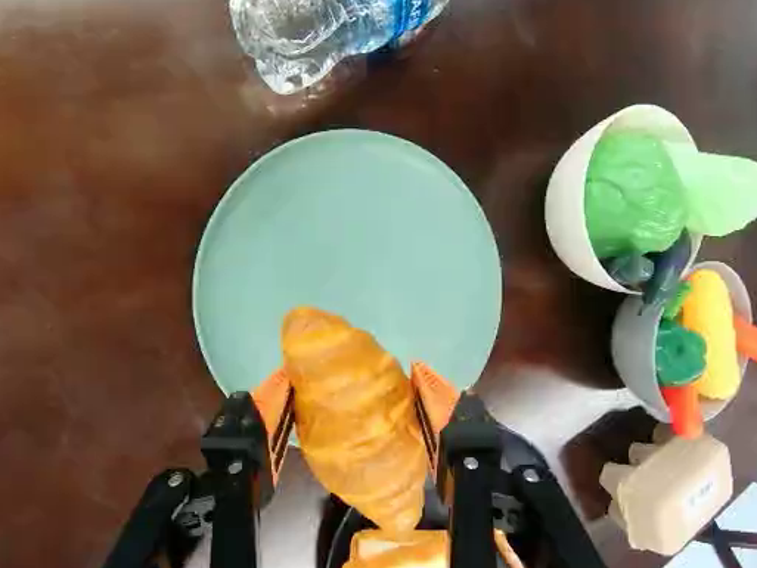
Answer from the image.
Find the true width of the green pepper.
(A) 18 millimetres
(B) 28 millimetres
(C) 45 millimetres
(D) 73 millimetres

(C) 45 millimetres

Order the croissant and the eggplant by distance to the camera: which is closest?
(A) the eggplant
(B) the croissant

(B) the croissant

